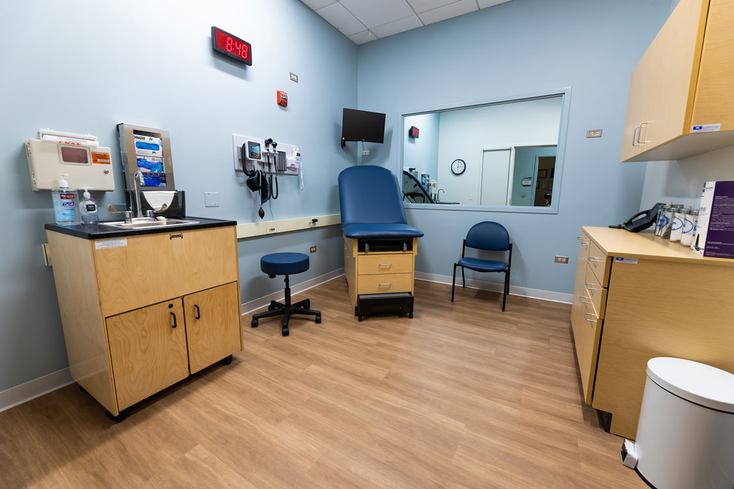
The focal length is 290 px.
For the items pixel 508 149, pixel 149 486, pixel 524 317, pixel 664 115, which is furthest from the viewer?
pixel 508 149

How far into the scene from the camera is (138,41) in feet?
6.25

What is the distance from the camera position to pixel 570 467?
49.7 inches

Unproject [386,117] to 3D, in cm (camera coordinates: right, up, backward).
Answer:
(26, 171, -394)

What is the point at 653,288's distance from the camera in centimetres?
128

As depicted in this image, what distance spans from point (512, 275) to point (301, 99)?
3.11 m

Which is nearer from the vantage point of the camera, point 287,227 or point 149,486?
point 149,486

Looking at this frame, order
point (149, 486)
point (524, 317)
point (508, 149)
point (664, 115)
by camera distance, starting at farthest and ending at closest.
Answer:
1. point (508, 149)
2. point (524, 317)
3. point (664, 115)
4. point (149, 486)

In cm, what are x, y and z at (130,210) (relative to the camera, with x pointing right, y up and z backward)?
(-151, 22, -187)

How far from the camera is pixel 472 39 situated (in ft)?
10.8

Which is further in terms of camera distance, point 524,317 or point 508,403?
point 524,317

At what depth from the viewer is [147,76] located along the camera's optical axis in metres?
1.97

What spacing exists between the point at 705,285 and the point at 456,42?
3.35 meters

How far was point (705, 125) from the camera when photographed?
1.21 metres

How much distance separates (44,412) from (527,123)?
6.63 m

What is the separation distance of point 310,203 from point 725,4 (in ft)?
10.4

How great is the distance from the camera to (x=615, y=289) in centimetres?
135

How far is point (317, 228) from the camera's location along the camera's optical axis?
3.65 metres

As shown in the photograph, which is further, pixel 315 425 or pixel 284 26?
pixel 284 26

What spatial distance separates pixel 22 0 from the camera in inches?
57.9

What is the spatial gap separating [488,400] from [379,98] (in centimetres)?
373

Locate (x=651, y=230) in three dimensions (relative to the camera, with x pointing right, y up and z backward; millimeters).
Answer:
(2121, 107, -2182)

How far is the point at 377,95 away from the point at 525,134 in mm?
3003
